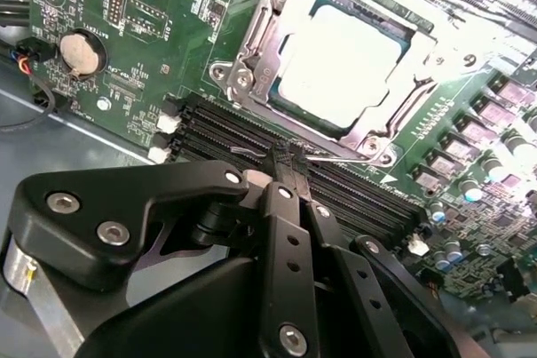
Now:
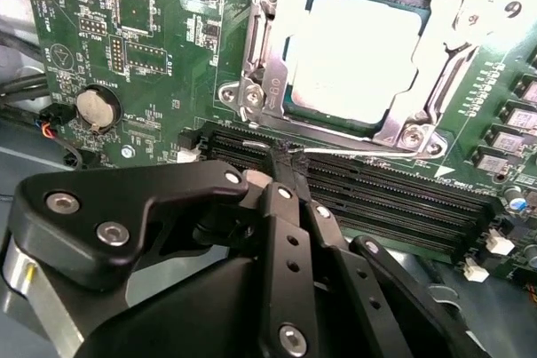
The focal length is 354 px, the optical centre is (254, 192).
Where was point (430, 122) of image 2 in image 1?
[388, 136]
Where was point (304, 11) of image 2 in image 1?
[307, 16]
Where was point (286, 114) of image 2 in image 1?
[269, 102]
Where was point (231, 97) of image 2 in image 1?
[220, 75]
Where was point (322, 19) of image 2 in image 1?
[322, 27]
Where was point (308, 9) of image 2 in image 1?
[311, 15]
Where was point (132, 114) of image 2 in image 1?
[117, 68]
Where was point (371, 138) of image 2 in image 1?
[338, 139]
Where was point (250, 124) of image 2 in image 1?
[234, 104]
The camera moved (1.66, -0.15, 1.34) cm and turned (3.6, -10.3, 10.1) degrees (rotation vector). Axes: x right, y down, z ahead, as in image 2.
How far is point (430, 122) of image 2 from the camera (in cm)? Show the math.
In image 1: (388, 136)
Lens distortion: small
With the camera's turn undone = (388, 136) rotated by (-3.6, 10.3, -10.1) degrees = (453, 124)
Parallax in x = 453 - 430 = 23 px
Pixels from centre = 453 - 254 = 199 px
Depth = (focal length * move right - pixels from centre * move ahead) / parallax = (354 * 1.66 - 199 * 1.34) / 23 = (587.64 - 266.66) / 23 = 320.98 / 23 = 14.0 cm
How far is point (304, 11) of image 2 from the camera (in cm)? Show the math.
In image 1: (307, 16)
Lens distortion: small
With the camera's turn undone = (307, 16) rotated by (-3.6, 10.3, -10.1) degrees = (341, 25)
Parallax in x = 341 - 304 = 37 px
Pixels from centre = 341 - 254 = 87 px
Depth = (focal length * move right - pixels from centre * move ahead) / parallax = (354 * 1.66 - 87 * 1.34) / 37 = (587.64 - 116.58) / 37 = 471.06 / 37 = 12.7 cm
